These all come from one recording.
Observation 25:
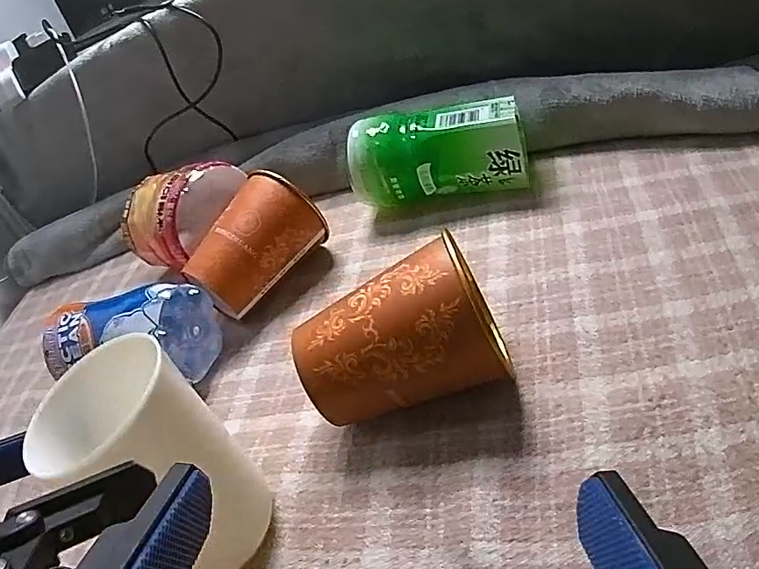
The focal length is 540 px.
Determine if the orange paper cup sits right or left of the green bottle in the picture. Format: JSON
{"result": "left"}

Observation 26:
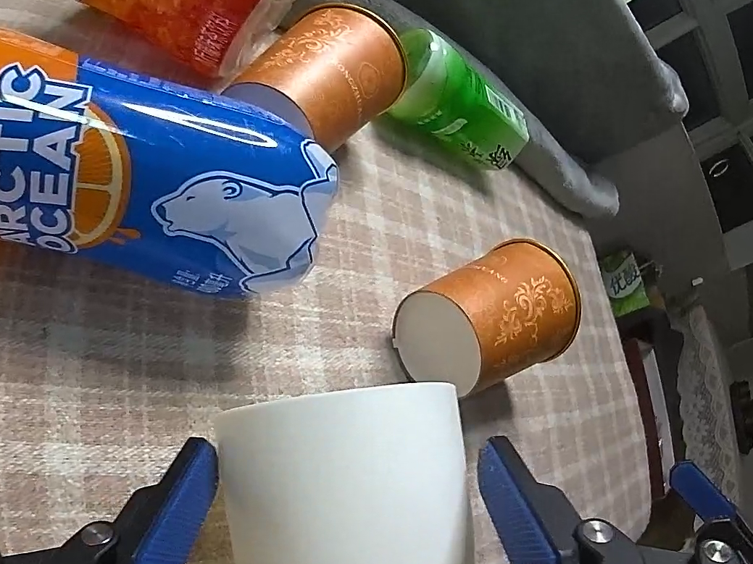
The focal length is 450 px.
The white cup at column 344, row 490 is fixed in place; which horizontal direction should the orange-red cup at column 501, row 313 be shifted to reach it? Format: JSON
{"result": "left"}

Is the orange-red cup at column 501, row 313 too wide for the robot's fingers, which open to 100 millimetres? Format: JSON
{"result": false}

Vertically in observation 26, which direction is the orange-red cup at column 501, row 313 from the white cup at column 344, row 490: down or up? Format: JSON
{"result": "up"}

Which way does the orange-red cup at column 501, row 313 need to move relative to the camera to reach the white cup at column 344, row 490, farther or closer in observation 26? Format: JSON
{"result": "closer"}

